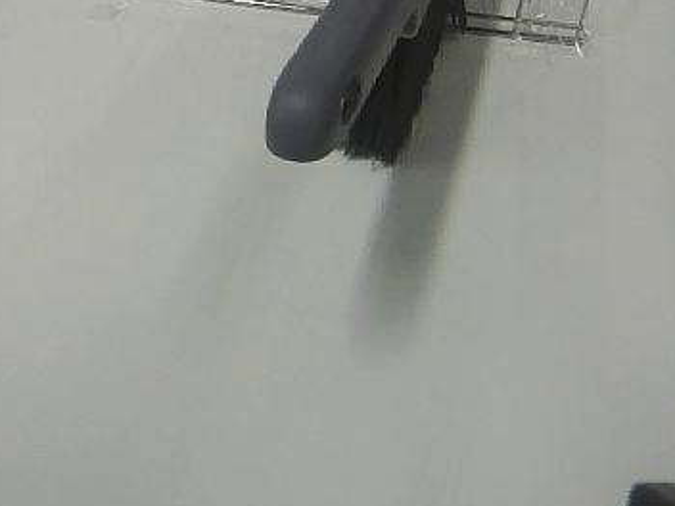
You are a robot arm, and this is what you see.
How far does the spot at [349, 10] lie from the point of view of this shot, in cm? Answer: The depth is 36.5 centimetres.
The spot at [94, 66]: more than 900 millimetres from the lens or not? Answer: No.
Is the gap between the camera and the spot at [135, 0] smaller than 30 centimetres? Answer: No.
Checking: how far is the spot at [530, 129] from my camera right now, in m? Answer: It's 0.523 metres away.
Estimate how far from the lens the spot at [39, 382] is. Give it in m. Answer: Roughly 0.397 metres.
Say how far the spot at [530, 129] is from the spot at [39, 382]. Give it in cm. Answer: Somewhere around 28.7 centimetres.
